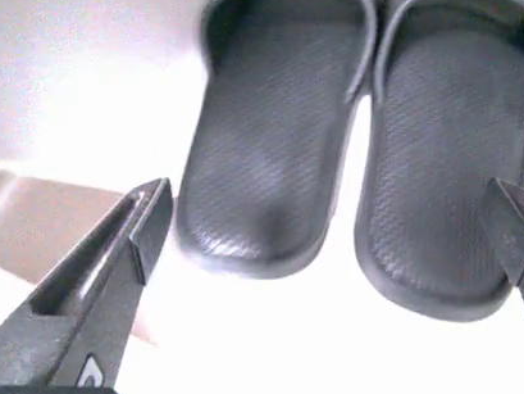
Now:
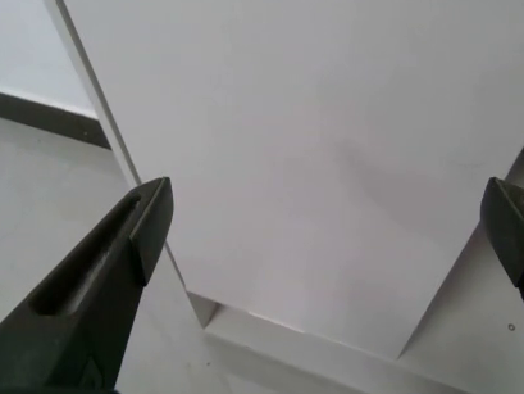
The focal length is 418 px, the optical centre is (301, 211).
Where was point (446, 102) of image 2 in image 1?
out of view
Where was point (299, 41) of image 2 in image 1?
out of view
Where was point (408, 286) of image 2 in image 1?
hidden
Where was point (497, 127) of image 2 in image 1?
out of view
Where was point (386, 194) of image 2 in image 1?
out of view
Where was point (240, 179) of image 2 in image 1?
out of view
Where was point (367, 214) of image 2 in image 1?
out of view
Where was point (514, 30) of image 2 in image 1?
out of view
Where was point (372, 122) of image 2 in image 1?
out of view
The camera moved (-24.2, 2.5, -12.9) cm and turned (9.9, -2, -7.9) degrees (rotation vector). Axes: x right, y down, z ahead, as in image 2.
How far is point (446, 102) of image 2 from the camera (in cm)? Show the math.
Same point in image 1: out of view, so can't triangulate
Depth by eye ≈ 21.6 cm
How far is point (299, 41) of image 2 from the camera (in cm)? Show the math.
Same point in image 1: out of view, so can't triangulate
Depth by eye ≈ 21.9 cm
